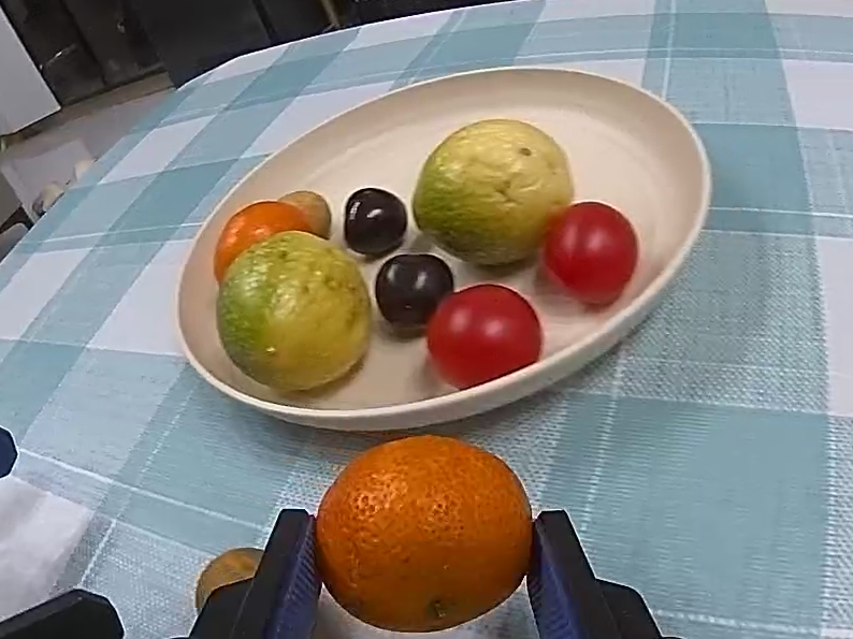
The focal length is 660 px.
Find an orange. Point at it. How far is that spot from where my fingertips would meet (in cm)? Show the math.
Where the fingertips would meet: at (429, 553), depth ~ 12.9 cm
Orange: at (423, 537), depth ~ 10.6 cm
Ahead = object depth - fingertip depth = 10.6 - 12.9 = -2.3 cm
Right of the fingertips ~ -0.1 cm
Down from the fingertips ~ -0.9 cm
Distance = sqrt(ahead**2 + right**2 + down**2) = sqrt((-2.3)**2 + (-0.1)**2 + (-0.9)**2) = 2.5 cm
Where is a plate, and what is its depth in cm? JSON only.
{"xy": [638, 159], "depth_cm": 23.4}
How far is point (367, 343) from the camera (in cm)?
20.0
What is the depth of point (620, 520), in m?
0.155
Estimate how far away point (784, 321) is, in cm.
17.6
